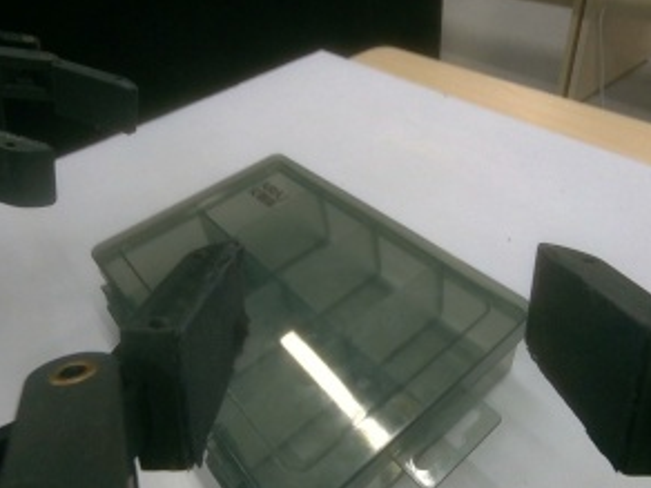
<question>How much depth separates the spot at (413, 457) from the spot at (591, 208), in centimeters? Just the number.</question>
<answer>14.1</answer>
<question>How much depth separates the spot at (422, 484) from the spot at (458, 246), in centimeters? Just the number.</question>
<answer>13.7</answer>
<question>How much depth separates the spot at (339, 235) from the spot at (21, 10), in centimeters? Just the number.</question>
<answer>38.2</answer>
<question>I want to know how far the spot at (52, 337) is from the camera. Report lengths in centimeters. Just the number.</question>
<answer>29.4</answer>
